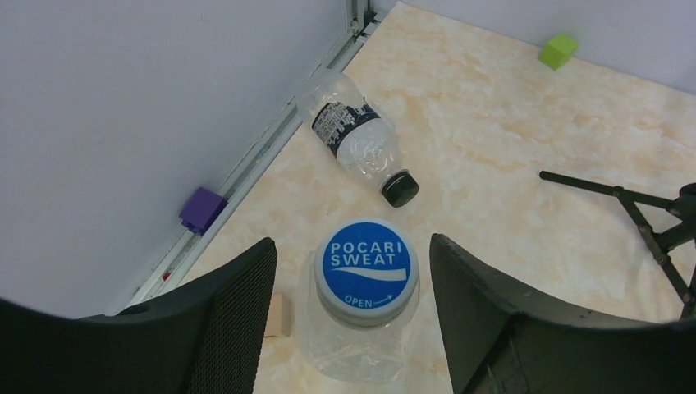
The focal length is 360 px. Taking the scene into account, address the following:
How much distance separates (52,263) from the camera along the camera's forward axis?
0.862ft

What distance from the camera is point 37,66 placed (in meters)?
0.203

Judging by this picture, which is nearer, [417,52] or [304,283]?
[304,283]

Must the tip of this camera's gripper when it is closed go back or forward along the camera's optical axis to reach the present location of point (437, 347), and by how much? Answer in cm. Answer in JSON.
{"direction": "forward", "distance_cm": 13.1}

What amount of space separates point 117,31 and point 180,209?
18.1 cm

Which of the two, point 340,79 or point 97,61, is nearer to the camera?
point 97,61

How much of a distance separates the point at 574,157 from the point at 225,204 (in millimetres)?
360

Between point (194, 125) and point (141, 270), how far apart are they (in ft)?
0.502

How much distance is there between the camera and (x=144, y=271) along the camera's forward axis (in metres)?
0.349

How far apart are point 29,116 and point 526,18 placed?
470mm

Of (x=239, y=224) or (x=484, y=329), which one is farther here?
(x=239, y=224)

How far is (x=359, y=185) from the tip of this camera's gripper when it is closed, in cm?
20.4

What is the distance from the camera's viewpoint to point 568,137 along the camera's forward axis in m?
0.365

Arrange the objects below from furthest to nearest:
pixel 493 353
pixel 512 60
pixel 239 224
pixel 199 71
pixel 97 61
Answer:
pixel 512 60
pixel 239 224
pixel 199 71
pixel 97 61
pixel 493 353

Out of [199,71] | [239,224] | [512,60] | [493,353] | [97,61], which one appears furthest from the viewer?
[512,60]

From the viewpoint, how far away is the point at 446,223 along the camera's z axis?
328 mm

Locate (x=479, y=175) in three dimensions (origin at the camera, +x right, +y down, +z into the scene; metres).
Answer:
(0.124, -0.022, 0.350)

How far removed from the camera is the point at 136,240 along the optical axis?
0.327 meters

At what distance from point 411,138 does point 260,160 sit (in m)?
0.170

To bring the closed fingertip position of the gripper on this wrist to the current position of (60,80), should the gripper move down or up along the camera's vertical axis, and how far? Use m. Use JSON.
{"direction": "up", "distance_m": 0.091}

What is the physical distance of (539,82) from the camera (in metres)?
0.400

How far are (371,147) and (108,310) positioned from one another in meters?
0.289

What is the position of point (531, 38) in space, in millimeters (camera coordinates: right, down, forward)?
(214, -191, 424)

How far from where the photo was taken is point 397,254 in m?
0.099

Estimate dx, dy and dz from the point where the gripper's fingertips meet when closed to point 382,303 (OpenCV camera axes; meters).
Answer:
(0.007, 0.009, -0.056)

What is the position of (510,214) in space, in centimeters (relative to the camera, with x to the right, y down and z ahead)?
(14.6, 1.6, 32.9)

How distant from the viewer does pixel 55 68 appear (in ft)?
0.693
